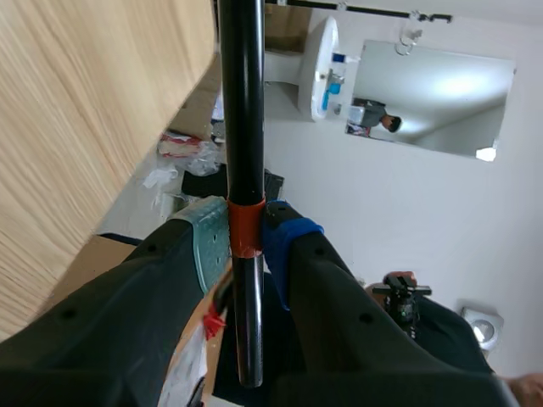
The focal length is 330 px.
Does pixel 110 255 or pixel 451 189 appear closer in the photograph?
pixel 110 255

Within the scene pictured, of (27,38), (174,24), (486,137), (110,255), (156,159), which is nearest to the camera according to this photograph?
(27,38)

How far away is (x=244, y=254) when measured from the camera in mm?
137

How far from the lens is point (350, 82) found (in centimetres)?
209.4

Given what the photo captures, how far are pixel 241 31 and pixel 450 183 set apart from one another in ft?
7.309

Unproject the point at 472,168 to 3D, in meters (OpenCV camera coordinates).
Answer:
(1.192, -0.202, 2.007)

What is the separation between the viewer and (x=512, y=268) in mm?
1987

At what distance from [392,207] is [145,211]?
1482 millimetres

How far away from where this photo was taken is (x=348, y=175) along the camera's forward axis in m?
2.173

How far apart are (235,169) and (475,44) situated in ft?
7.802

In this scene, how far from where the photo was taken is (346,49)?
82.70 inches

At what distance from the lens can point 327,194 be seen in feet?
7.259

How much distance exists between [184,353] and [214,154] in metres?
1.416

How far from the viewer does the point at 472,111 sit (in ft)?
6.505

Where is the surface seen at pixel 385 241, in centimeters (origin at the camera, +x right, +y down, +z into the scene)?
(70.7, 25.9, 215.4)

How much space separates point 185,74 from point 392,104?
1.960m

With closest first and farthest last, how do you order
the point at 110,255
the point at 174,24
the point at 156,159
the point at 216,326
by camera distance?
1. the point at 174,24
2. the point at 216,326
3. the point at 110,255
4. the point at 156,159

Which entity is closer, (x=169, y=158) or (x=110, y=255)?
(x=110, y=255)

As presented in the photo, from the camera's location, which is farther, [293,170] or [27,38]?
[293,170]

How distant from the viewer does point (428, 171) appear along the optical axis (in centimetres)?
206.6

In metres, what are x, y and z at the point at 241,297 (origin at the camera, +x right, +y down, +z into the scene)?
(-0.016, 0.043, 0.149)

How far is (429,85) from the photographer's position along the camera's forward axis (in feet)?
6.631

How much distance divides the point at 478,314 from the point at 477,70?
1.477 metres
